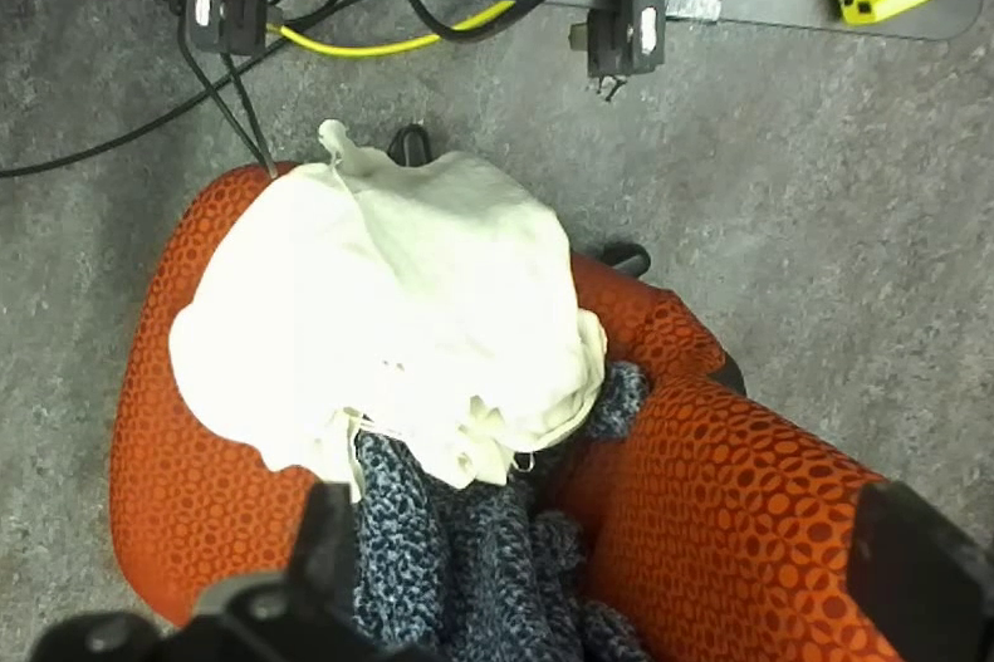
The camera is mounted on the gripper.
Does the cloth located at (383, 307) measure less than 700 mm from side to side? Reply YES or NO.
YES
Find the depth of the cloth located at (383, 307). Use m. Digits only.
0.745
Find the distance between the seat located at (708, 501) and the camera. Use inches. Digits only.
22.4
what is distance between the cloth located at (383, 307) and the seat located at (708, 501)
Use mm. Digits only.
304
